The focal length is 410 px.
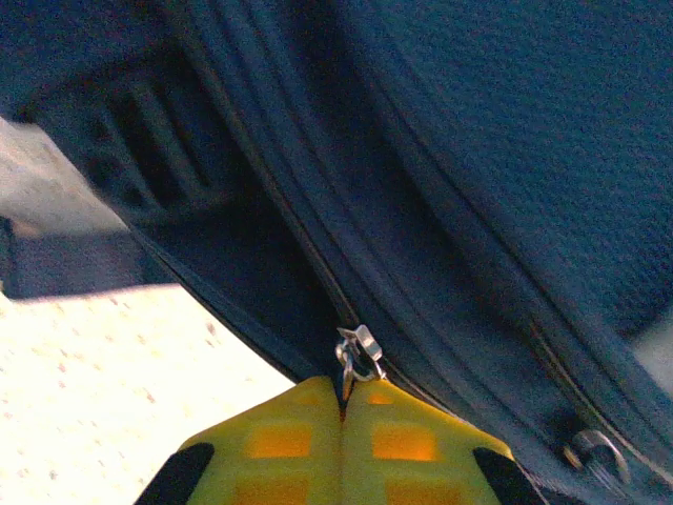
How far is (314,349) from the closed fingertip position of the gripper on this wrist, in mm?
13

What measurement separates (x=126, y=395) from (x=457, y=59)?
18.1cm

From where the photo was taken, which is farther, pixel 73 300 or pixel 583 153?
pixel 73 300

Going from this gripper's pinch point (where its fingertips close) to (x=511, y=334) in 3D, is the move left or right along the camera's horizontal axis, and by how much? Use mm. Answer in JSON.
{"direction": "right", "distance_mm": 36}

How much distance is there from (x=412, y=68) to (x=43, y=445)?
0.688ft

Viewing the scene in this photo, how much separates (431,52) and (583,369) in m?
0.069

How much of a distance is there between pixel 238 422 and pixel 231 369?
0.117 m

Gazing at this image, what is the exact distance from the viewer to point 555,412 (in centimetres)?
8.9

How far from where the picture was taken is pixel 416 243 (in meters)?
0.085

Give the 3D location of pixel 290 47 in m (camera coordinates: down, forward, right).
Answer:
(-0.039, 0.077, -0.009)

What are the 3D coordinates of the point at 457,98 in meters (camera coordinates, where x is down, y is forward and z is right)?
(-0.030, 0.080, 0.024)

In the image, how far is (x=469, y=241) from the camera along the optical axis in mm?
81

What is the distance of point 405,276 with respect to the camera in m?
0.085

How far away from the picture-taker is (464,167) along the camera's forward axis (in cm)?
7.7

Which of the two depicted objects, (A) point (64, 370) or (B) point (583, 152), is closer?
(B) point (583, 152)

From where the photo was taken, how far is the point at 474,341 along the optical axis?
88mm

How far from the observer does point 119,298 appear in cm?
17.1

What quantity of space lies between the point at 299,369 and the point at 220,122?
0.189 ft

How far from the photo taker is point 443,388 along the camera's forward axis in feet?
0.301

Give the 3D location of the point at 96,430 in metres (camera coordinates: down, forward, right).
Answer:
(0.078, 0.178, -0.105)

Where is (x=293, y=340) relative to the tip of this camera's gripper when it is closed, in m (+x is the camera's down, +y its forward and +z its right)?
(-0.014, 0.000, -0.011)

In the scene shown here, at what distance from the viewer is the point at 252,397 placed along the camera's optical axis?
0.602ft

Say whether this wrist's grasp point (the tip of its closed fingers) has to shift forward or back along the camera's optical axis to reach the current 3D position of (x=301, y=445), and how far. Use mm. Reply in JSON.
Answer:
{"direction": "back", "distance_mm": 25}

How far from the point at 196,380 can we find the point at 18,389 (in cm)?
7.4
